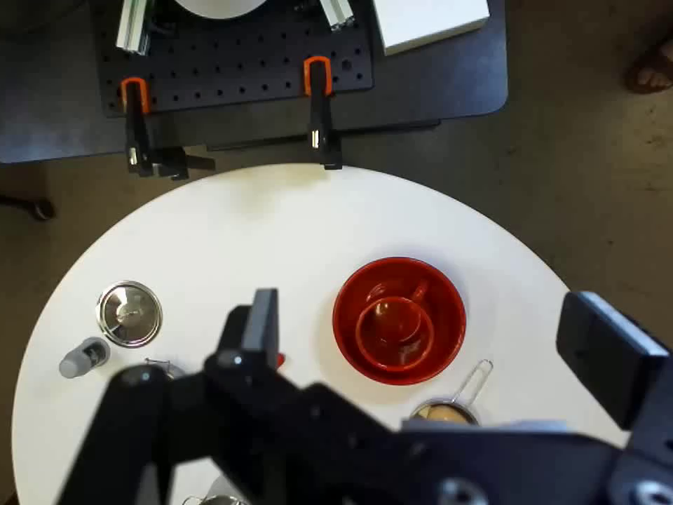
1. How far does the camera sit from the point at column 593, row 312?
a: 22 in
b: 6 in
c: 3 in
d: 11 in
b: 6 in
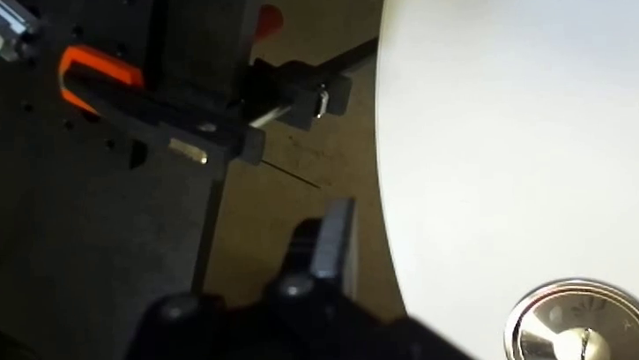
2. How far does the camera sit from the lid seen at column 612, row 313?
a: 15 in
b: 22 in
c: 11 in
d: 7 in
a: 15 in
